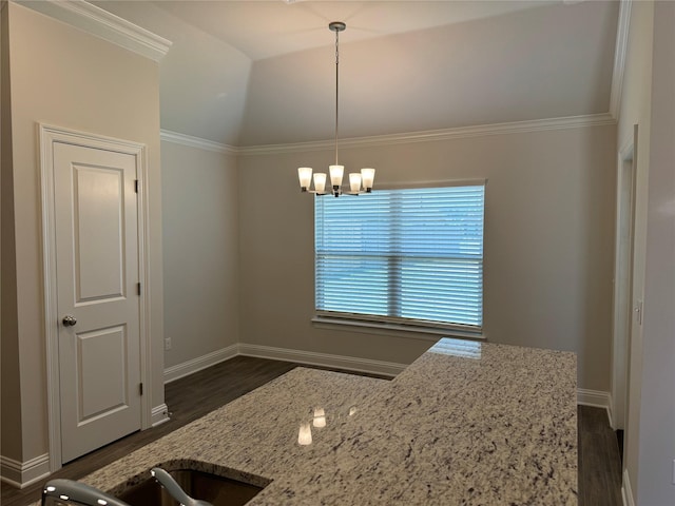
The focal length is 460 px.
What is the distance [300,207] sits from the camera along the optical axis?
5.25 metres

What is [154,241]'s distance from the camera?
3639 millimetres

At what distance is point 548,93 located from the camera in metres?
3.86

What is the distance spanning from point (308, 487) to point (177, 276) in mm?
4172

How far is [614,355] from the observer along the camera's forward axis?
3627 millimetres

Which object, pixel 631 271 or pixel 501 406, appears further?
pixel 631 271

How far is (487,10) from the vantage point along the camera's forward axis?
328 cm

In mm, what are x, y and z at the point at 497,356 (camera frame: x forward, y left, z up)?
(1890, -654, -425)

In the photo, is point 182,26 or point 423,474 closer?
point 423,474

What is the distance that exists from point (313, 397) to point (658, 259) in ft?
5.84

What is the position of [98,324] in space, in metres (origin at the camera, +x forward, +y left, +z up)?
(3.21, 1.66, -0.50)

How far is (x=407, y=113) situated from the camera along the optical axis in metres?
4.41

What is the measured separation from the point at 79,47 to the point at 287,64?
1789mm

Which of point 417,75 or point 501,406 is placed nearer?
point 501,406

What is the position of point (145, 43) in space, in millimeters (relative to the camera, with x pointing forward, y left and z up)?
(3412, 1423, 1548)

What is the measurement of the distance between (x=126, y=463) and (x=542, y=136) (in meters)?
4.08

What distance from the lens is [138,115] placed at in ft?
11.3

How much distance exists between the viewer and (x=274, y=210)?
17.6ft

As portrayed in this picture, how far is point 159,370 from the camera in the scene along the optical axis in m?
3.73

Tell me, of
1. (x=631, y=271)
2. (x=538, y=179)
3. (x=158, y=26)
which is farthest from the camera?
(x=538, y=179)

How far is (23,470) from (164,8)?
10.5ft

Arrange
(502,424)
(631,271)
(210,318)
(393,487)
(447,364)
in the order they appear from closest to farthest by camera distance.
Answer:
(393,487), (502,424), (447,364), (631,271), (210,318)

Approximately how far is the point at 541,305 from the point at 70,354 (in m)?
3.79
